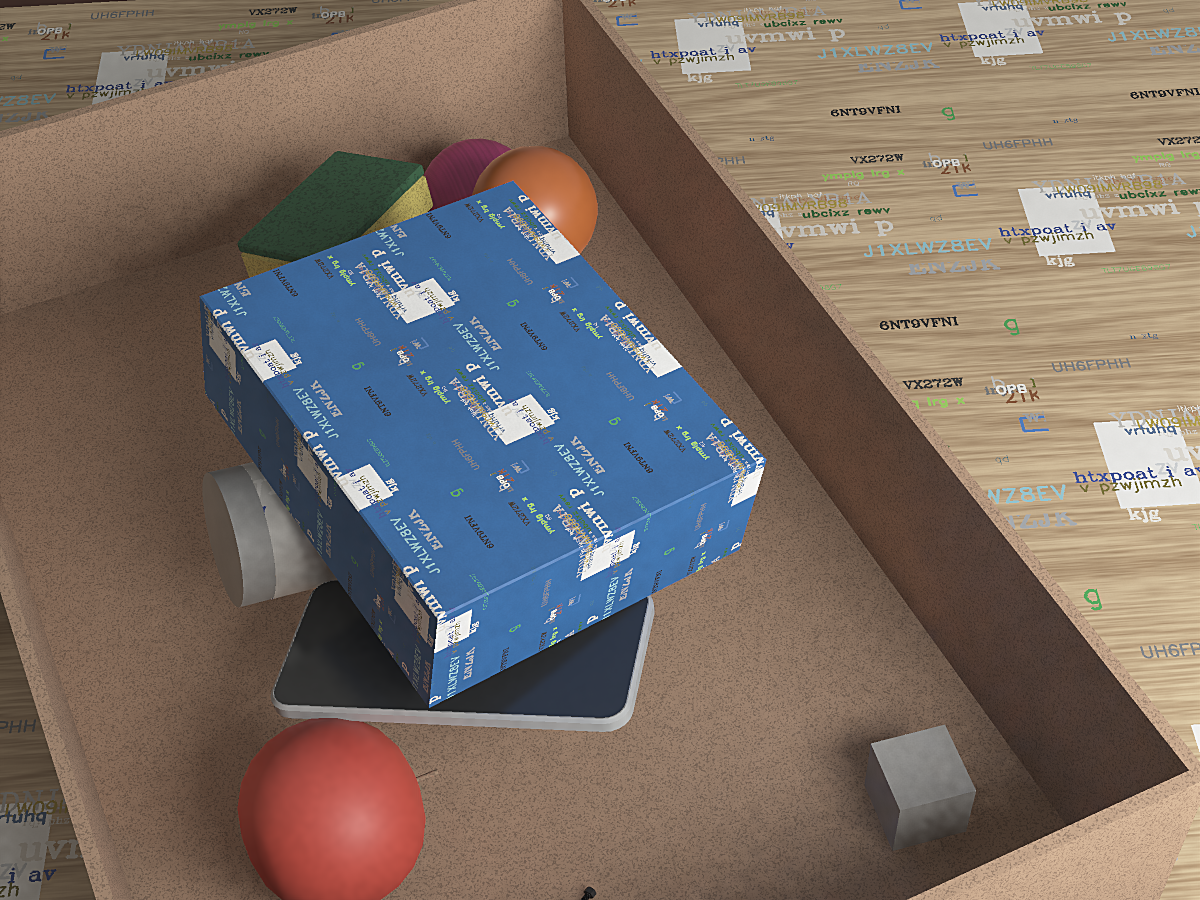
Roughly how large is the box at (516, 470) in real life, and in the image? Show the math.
Actual size ≈ 20.6 cm
Endpoints: (352, 240), (617, 611)
Size in the image = √((617 - 352)² + (611 - 240)²) = 456 px
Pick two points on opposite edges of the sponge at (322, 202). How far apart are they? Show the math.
Actual size ≈ 9.7 cm
Endpoints: (250, 230), (422, 166)
Size in the image = √((422 - 250)² + (230 - 166)²) = 184 px
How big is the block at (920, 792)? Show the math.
Actual size ≈ 4.8 cm
Endpoints: (906, 735), (933, 839)
Size in the image = √((933 - 906)² + (839 - 735)²) = 107 px
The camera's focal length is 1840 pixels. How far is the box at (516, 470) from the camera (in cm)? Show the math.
Distance = focal length · actual size / size in the image = 1840 · 20.6 / 456 = 83.1 cm
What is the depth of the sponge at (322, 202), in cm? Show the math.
Distance = focal length · actual size / size in the image = 1840 · 9.7 / 184 = 97.0 cm
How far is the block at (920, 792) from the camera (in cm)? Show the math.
Distance = focal length · actual size / size in the image = 1840 · 4.8 / 107 = 82.5 cm
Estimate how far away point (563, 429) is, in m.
0.775
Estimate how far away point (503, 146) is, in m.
1.053
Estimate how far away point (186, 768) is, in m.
0.854
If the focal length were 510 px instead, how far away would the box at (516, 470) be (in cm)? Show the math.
Distance = focal length · actual size / size in the image = 510 · 20.6 / 456 = 23.0 cm
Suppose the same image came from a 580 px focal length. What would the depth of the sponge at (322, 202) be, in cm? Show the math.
Distance = focal length · actual size / size in the image = 580 · 9.7 / 184 = 30.6 cm
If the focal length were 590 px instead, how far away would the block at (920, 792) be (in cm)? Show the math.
Distance = focal length · actual size / size in the image = 590 · 4.8 / 107 = 26.5 cm
